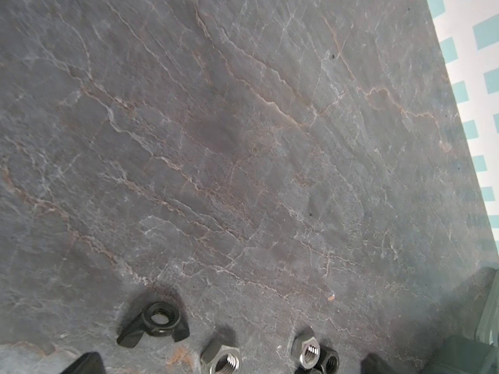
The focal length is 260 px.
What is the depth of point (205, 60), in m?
0.165
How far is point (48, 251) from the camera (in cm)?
12.4
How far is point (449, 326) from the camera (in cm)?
35.6
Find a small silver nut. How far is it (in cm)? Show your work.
Location: (219, 357)
Endpoints: (200, 356), (238, 372)
Size in pixels = √((238 − 200)² + (372 − 356)²) = 41 px
Real size ≈ 2.7 cm
Depth = focal length × real size / size in pixels = 260 × 2.7 / 41 = 17.1 cm
